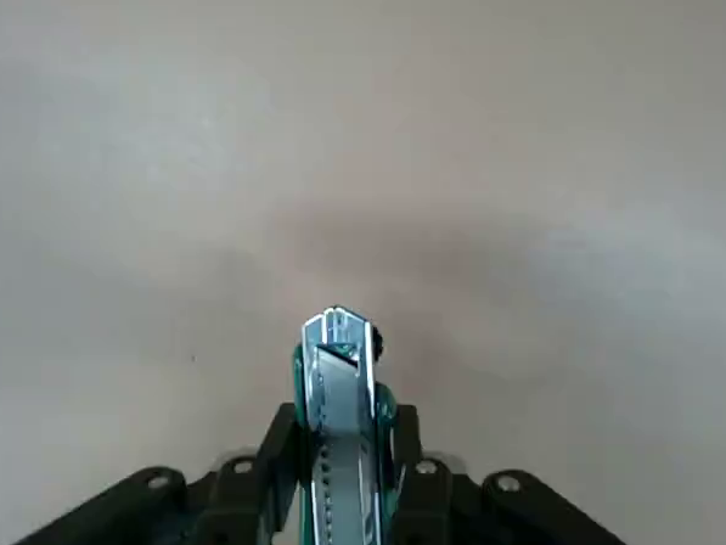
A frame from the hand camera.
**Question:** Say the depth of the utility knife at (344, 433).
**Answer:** 13.6 cm.

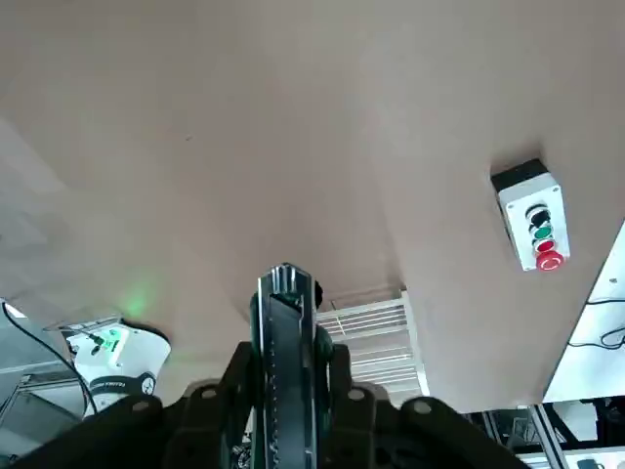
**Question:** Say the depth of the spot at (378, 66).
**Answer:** 44.4 cm.

